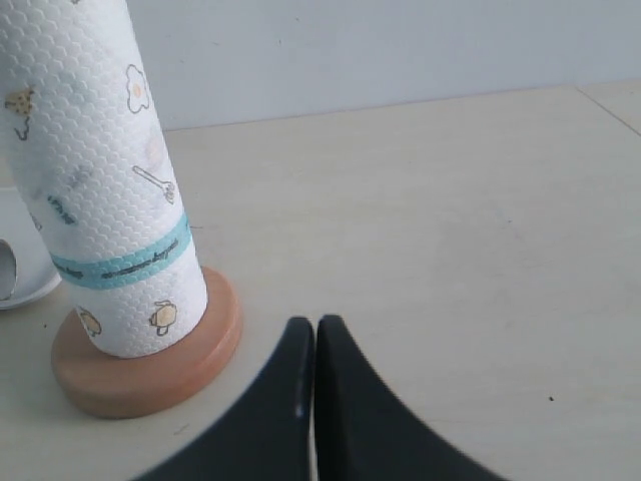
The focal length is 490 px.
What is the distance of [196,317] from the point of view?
1.101ft

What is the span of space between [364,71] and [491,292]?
0.372m

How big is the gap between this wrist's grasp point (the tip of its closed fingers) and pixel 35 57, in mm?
169

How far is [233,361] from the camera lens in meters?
0.338

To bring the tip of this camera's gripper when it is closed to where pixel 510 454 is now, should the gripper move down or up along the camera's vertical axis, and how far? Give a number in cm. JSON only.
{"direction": "down", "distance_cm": 9.4}

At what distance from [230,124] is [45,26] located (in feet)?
1.578

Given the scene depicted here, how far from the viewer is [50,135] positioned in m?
0.221

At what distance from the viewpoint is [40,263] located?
452 millimetres

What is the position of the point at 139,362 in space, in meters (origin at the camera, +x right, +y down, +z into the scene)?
(-0.116, 0.092, 0.322)

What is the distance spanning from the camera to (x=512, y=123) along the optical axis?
0.589 m

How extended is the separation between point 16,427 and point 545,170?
49.0 cm

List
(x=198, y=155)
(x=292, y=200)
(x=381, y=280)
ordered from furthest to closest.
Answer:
1. (x=198, y=155)
2. (x=292, y=200)
3. (x=381, y=280)

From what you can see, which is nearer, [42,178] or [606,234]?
[42,178]

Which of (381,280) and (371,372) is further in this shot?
(381,280)

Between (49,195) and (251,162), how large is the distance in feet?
1.135

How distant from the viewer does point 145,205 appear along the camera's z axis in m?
0.261

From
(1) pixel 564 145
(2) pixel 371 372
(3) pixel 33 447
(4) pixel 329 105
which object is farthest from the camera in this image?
(4) pixel 329 105

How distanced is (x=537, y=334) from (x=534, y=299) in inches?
1.33

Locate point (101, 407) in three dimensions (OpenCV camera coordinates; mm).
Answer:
(-135, 116, 309)

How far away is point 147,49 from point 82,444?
0.472 meters

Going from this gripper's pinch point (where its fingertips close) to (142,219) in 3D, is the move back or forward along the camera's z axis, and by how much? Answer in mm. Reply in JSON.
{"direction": "forward", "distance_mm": 143}

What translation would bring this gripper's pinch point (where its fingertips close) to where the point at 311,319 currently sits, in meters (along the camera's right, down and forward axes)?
(-0.005, 0.041, 0.243)

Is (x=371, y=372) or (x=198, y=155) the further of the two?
(x=198, y=155)

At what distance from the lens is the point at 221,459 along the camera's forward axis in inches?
2.46

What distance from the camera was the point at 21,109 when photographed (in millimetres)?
212

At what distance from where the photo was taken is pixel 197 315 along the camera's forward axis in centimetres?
33.6

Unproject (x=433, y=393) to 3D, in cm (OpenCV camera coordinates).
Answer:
(6.9, 10.5, 30.2)
